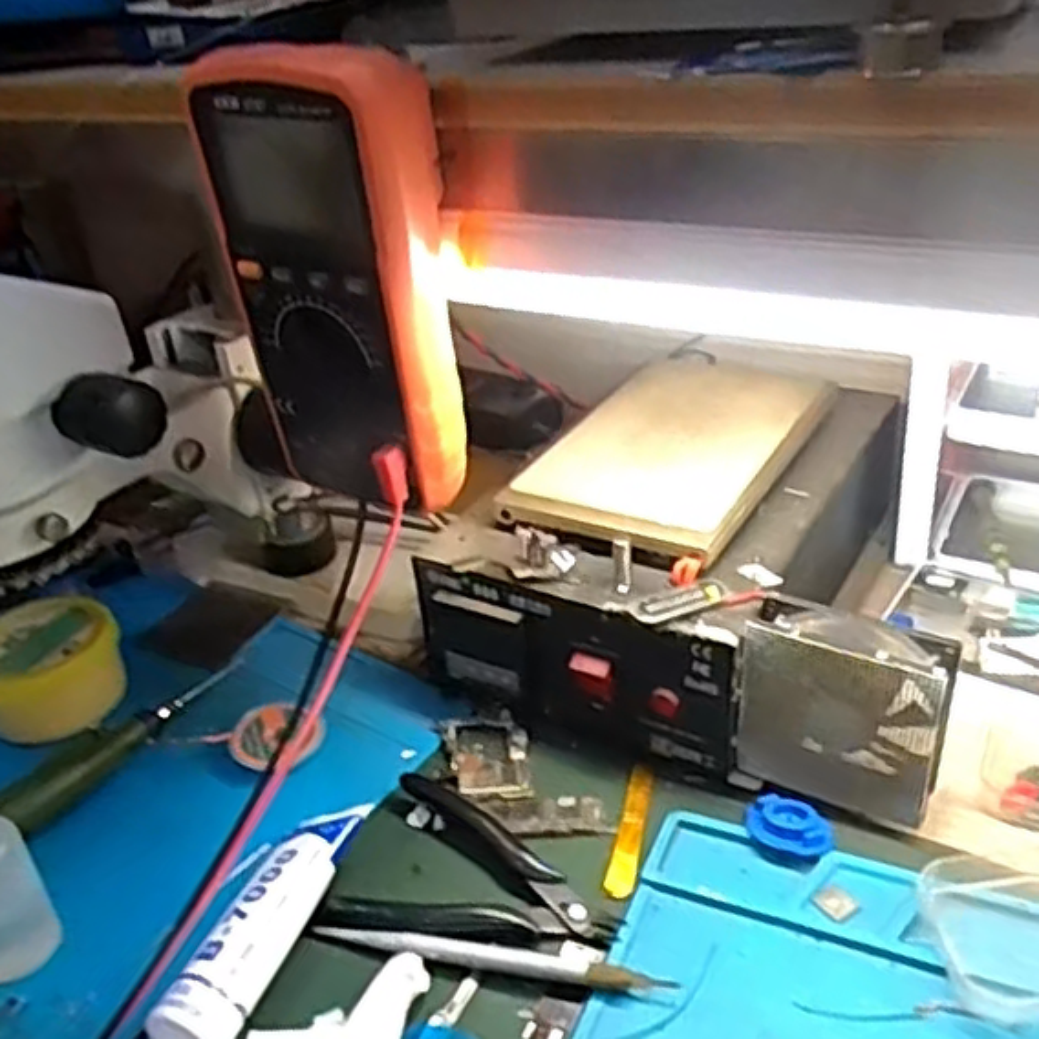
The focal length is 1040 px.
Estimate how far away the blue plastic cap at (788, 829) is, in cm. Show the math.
Opposite edges: (744, 828), (832, 829)
Real size ≈ 3.7 cm
Apparent size = √((832 - 744)² + (829 - 828)²) = 88 px
Distance from the camera = focal length · real size / apparent size = 1040 · 3.7 / 88 = 43.7 cm
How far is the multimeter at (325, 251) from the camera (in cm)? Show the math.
Opposite edges: (302, 44), (367, 502)
Real size ≈ 18.1 cm
Apparent size = √((367 - 302)² + (502 - 44)²) = 463 px
Distance from the camera = focal length · real size / apparent size = 1040 · 18.1 / 463 = 40.7 cm
